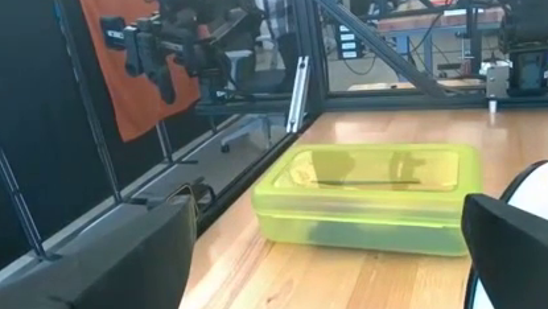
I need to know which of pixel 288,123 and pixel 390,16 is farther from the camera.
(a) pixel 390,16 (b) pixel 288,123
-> (a) pixel 390,16
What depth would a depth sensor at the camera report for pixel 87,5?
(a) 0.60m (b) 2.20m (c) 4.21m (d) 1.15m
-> (b) 2.20m
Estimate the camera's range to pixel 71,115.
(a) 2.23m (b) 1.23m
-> (a) 2.23m
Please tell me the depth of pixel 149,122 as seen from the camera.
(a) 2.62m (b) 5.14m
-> (a) 2.62m
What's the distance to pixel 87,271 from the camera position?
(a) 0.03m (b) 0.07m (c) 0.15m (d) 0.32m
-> (b) 0.07m
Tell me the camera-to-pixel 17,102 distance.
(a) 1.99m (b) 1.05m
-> (a) 1.99m
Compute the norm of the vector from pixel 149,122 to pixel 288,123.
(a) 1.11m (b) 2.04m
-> (b) 2.04m
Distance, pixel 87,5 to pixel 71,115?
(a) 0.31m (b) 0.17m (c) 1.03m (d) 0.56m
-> (d) 0.56m
